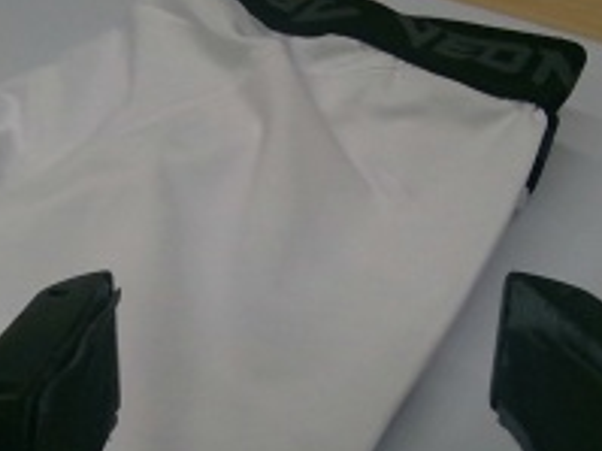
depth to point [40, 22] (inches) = 11.3
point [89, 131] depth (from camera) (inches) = 8.8
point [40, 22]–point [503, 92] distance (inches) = 7.8
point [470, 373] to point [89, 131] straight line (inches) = 5.7
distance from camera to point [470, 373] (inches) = 6.6
